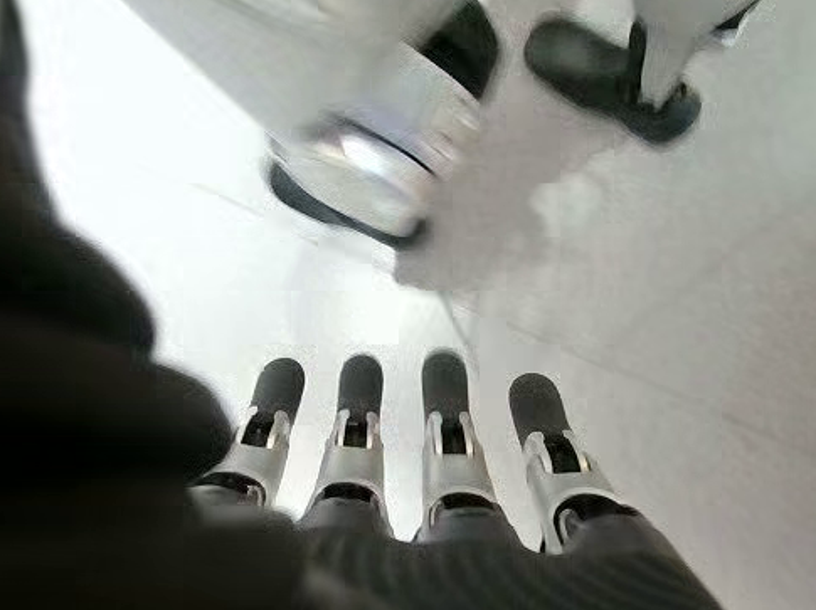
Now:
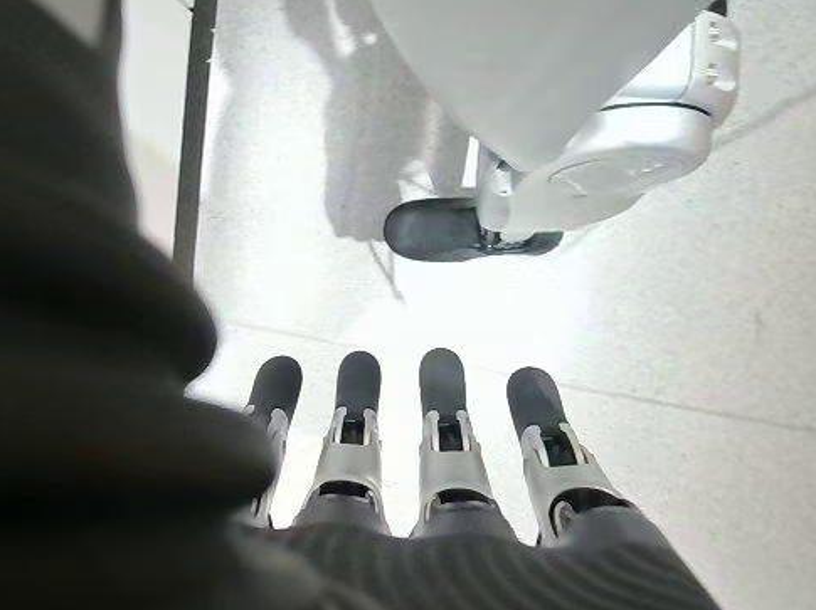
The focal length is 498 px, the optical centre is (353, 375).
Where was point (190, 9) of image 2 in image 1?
out of view
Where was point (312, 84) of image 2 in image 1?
out of view
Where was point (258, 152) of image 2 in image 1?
out of view
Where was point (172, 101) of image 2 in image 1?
out of view
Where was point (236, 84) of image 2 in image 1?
out of view
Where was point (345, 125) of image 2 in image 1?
out of view
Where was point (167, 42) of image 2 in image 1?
out of view
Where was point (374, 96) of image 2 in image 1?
out of view
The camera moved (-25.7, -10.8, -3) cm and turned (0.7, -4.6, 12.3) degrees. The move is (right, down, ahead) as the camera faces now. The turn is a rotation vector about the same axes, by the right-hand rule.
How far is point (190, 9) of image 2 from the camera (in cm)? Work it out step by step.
In image 1: out of view, so can't triangulate
Depth by eye ≈ 42.2 cm
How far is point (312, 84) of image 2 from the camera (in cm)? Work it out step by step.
In image 1: out of view, so can't triangulate
Depth by eye ≈ 49.3 cm
